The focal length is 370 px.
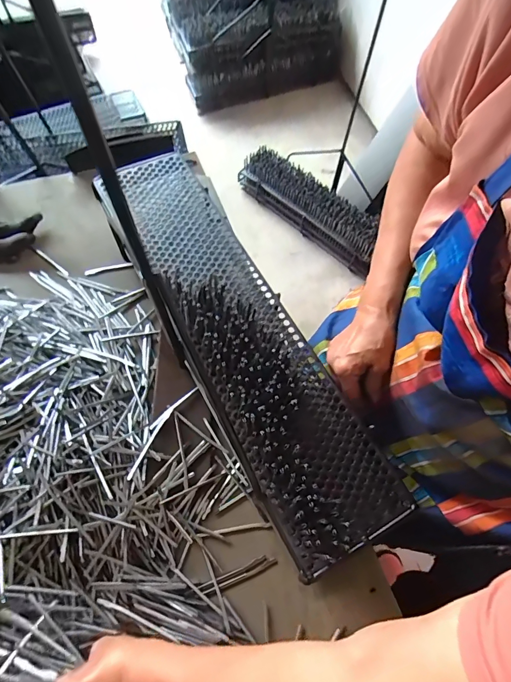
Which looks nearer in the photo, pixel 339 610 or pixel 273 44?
pixel 339 610

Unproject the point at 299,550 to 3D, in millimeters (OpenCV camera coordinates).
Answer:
(48, 228, 388)

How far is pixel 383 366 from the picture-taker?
43.6 centimetres

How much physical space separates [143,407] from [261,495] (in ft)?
0.690

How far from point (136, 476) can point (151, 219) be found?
35.7 cm

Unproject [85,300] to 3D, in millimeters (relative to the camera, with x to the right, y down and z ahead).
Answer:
(-269, -62, 577)

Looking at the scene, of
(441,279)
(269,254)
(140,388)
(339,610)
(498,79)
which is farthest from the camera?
(269,254)

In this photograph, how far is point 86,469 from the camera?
0.434 m

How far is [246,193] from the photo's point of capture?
137.1 centimetres

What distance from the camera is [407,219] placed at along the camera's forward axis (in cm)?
43.5

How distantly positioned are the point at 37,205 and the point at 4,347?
0.274 metres

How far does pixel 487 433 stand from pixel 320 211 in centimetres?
100.3

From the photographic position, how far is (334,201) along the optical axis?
3.966 feet

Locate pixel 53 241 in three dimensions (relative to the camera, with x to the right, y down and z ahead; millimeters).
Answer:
(-331, -161, 603)

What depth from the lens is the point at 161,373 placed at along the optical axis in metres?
0.521

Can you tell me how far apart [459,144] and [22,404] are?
21.06 inches

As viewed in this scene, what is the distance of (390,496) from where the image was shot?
39.6cm

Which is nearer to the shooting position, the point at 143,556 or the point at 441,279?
the point at 441,279

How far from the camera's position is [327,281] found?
3.984ft

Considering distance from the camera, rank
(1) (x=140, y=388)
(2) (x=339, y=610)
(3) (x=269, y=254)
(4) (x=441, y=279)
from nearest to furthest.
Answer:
(4) (x=441, y=279)
(2) (x=339, y=610)
(1) (x=140, y=388)
(3) (x=269, y=254)

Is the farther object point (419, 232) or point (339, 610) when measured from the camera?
point (339, 610)

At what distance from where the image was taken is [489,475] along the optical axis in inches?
14.67

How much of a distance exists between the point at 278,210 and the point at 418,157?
911 millimetres
